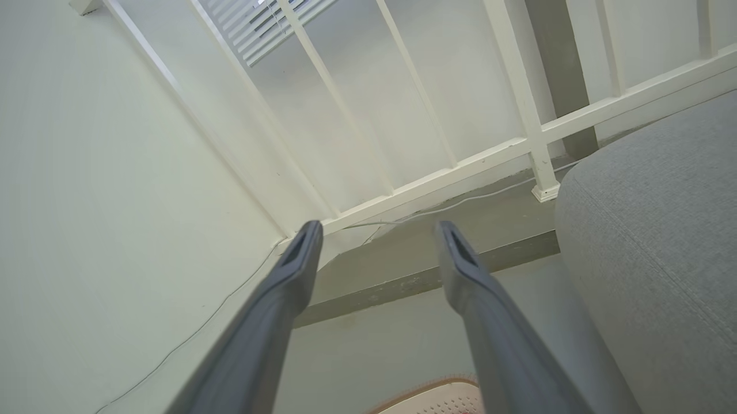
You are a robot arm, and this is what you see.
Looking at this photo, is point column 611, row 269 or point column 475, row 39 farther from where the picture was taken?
point column 475, row 39

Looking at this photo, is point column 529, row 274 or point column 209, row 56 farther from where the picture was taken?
point column 209, row 56

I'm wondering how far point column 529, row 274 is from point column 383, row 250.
42.6 centimetres

